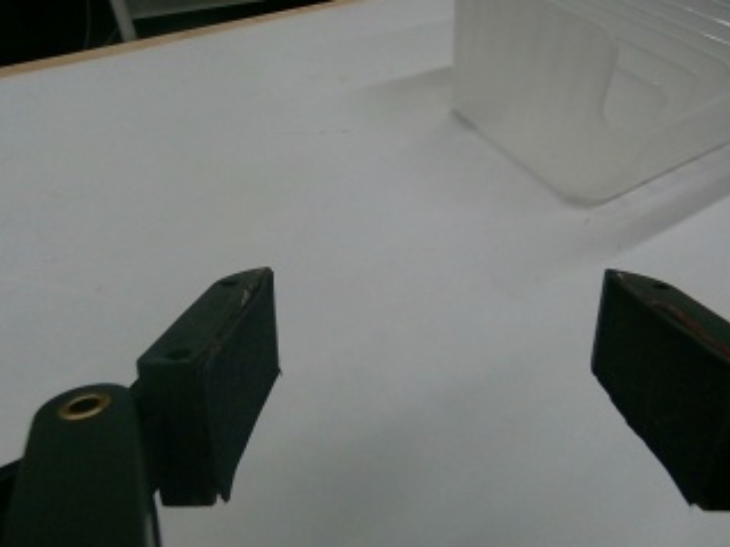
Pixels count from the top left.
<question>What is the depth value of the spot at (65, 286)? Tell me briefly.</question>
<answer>The camera is 229 mm from the spot at (65, 286).</answer>
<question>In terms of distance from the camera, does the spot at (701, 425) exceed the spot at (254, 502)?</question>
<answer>No.</answer>
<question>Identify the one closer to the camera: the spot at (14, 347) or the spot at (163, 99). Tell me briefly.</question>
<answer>The spot at (14, 347) is closer to the camera.</answer>
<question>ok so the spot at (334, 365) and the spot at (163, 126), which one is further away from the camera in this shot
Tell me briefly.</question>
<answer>Probably the spot at (163, 126).</answer>
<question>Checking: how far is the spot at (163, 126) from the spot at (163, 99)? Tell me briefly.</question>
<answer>About 35 mm, straight-line.</answer>
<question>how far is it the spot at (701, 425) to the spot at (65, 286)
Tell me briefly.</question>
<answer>244 mm</answer>
